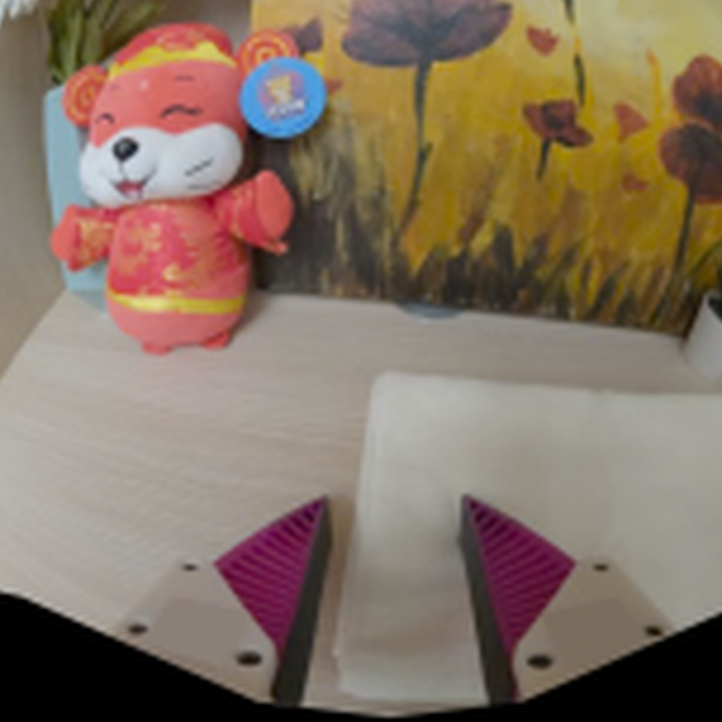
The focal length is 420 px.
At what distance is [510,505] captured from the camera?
0.648 ft

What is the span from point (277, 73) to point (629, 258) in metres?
0.269

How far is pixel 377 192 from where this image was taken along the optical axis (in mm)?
256

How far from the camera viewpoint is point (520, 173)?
234mm

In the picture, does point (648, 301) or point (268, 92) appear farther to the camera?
point (648, 301)

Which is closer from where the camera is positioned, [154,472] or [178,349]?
[154,472]

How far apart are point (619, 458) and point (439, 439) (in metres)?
0.113

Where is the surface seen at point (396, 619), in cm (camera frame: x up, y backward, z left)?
(-11.6, -15.9, -1.4)

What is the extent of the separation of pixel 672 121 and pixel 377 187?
219 millimetres

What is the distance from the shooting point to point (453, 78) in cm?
20.5

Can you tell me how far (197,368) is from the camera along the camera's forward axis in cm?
27.0

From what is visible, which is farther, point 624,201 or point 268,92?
point 624,201

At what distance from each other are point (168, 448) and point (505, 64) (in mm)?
310

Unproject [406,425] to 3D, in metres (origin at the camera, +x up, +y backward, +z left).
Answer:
(-0.037, -0.234, -0.025)

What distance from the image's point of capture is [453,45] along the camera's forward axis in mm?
192

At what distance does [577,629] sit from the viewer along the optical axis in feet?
0.230

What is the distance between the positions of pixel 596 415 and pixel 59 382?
1.266 ft

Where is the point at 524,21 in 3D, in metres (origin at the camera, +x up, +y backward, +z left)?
(0.207, -0.173, -0.096)

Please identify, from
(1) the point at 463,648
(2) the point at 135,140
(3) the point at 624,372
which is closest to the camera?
(1) the point at 463,648

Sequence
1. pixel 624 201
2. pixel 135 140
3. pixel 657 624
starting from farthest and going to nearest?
pixel 624 201
pixel 135 140
pixel 657 624

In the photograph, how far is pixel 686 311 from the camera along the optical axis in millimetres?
267

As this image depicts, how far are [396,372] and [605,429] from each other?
0.457 feet

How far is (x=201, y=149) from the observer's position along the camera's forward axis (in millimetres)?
191
